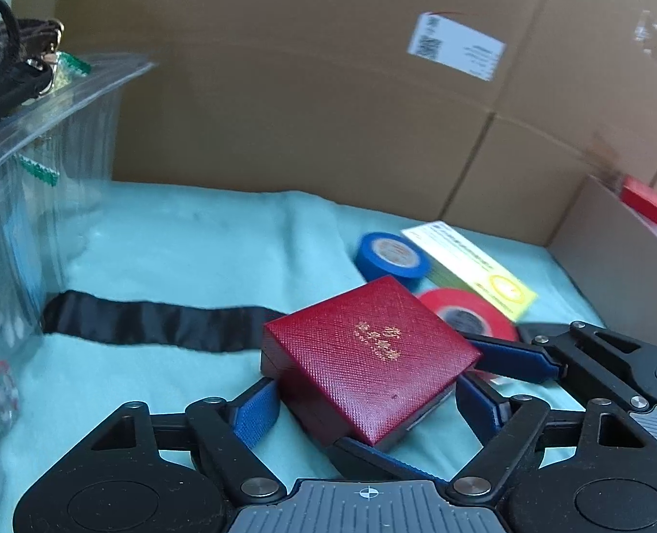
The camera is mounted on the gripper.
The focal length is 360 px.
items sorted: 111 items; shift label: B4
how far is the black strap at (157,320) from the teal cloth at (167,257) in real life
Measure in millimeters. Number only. 58
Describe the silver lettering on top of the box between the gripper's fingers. The lettering on top of the box is gold, not silver.
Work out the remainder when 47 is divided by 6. The remainder is 5, since 6 times 7 is 42.
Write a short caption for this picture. Gripper holding a small box over cloth
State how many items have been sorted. 111 items
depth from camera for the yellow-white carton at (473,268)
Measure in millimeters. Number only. 286
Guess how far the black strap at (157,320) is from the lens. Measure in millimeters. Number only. 183
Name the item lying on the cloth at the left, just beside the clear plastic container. A black strap
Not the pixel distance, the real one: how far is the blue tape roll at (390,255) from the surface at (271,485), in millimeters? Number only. 223
